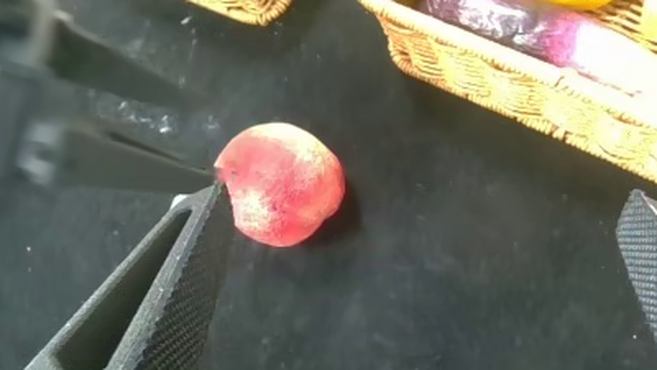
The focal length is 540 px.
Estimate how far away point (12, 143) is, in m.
0.203
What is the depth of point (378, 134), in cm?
33.4
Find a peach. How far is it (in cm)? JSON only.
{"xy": [280, 183], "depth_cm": 27.6}
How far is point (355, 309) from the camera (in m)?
0.308
